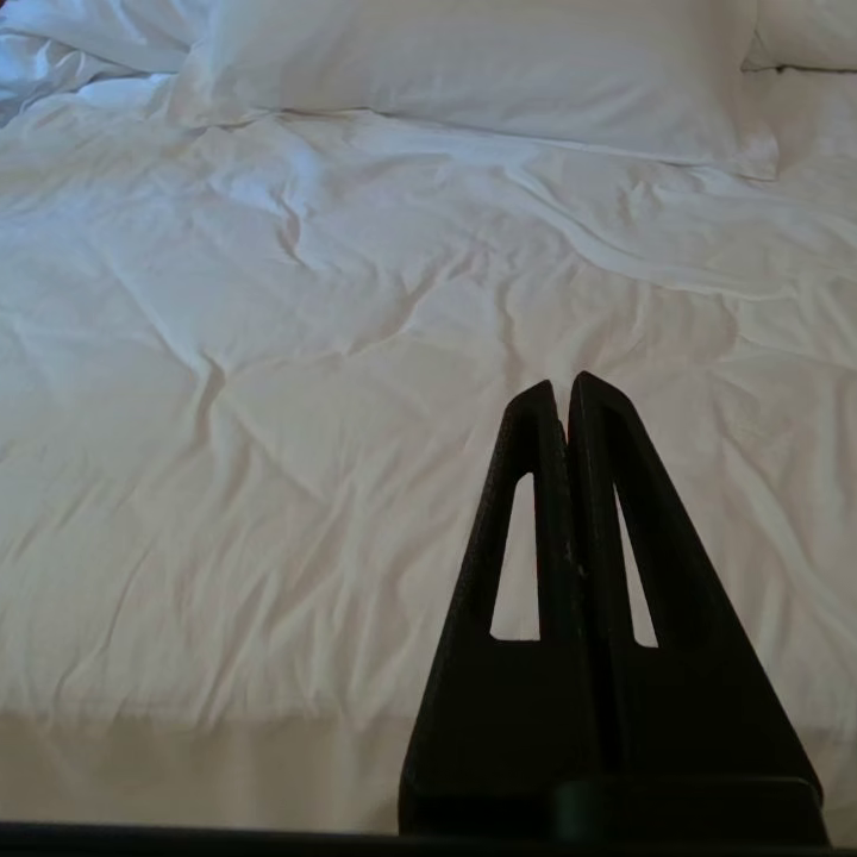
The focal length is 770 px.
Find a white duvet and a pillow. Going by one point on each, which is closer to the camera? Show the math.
White duvet: pixel (120, 396), depth ≈ 62.7 cm
Pillow: pixel (607, 75), depth ≈ 92.8 cm
Depths: 62.7 < 92.8
Closer to the camera: white duvet
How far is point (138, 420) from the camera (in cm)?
60.5
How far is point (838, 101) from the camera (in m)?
1.04
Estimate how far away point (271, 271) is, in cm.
76.7
